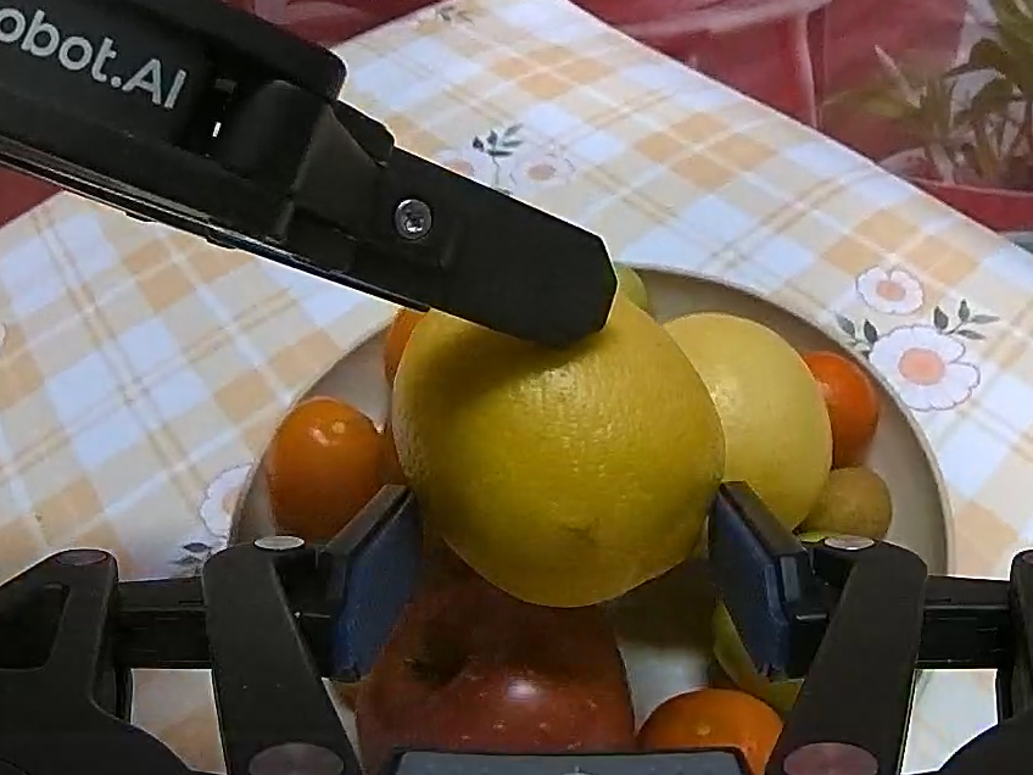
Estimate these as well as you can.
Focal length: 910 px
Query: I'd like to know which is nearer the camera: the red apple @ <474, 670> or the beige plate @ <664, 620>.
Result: The red apple.
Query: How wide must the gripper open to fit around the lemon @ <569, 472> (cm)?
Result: Roughly 4.9 cm.
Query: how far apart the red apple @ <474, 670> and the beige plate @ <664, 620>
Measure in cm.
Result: Roughly 8.0 cm.
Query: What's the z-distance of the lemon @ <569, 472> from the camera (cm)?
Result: Roughly 12.3 cm.
